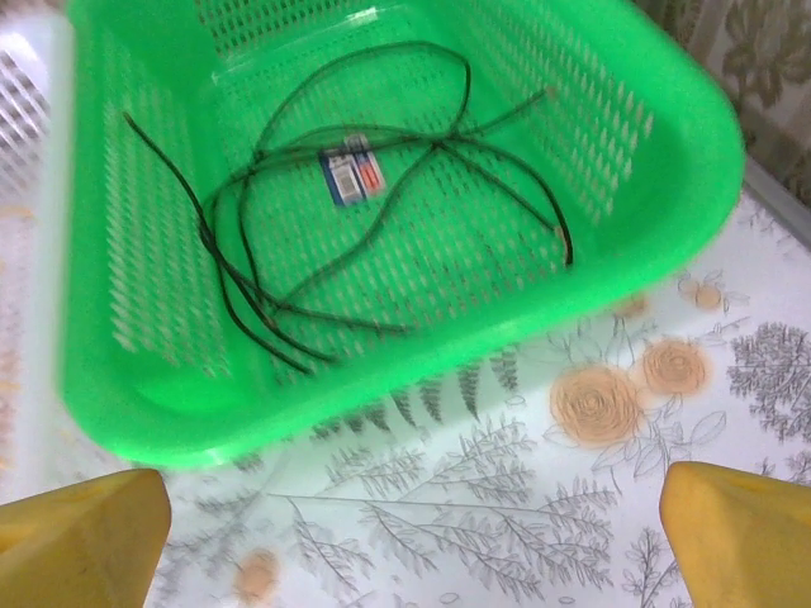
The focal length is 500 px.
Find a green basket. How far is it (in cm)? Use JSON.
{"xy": [631, 138], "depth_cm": 21.3}
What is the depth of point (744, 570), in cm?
7.3
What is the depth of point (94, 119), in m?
0.253
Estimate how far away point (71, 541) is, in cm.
6.9
